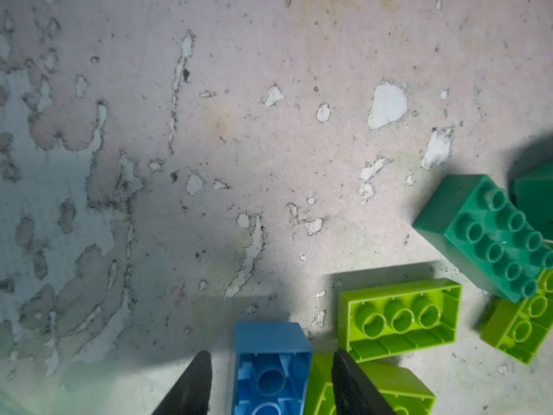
**Question:** Which side edge of the image is the lime lego @ (395,378) not nearer to than the upside-down light blue lego @ (270,367), left or right?
**Answer:** left

**Question:** If I put my fingers on the left side of the lime lego @ (395,378), from the camera's view, are they between the lime lego @ (395,378) and the upside-down light blue lego @ (270,367)?
**Answer:** yes

